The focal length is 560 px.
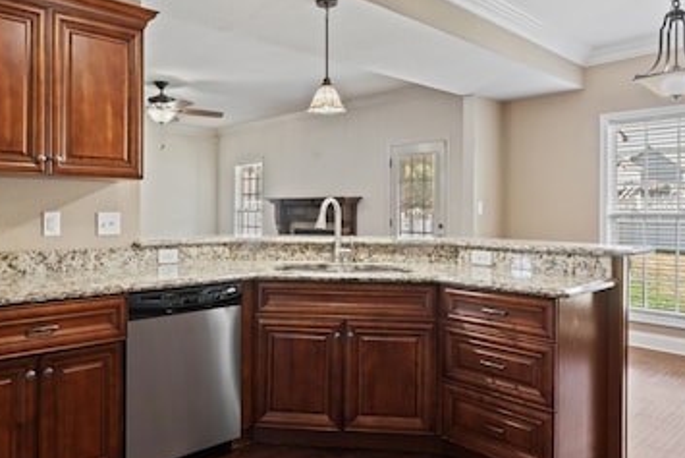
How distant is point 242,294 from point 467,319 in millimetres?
1096

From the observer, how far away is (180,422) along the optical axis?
250 centimetres

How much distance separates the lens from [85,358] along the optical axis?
2.17m

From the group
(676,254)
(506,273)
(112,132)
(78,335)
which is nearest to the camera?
(78,335)

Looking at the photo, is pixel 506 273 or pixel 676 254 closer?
pixel 506 273

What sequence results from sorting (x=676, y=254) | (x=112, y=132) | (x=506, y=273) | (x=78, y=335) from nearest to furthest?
(x=78, y=335) < (x=112, y=132) < (x=506, y=273) < (x=676, y=254)

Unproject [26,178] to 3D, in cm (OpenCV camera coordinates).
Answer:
(-152, -24, 250)

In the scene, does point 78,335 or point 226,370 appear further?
point 226,370

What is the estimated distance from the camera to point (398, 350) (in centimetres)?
284

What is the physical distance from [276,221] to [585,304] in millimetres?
5867

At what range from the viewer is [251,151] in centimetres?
848

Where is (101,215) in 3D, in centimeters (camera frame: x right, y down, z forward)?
(-127, -7, 278)

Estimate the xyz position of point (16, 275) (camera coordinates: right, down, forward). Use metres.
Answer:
(-1.53, 0.22, 2.45)

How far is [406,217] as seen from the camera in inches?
255

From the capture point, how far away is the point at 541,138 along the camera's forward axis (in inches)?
226

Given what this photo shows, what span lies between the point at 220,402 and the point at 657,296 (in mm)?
4238

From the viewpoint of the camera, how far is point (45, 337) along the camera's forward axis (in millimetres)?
2044

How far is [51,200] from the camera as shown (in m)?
2.60

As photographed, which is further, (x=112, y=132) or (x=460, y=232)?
(x=460, y=232)

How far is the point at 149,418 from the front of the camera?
2.39m

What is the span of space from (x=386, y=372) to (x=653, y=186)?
359 centimetres

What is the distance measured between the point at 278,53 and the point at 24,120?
2.90 meters

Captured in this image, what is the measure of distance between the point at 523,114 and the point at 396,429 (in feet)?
13.2
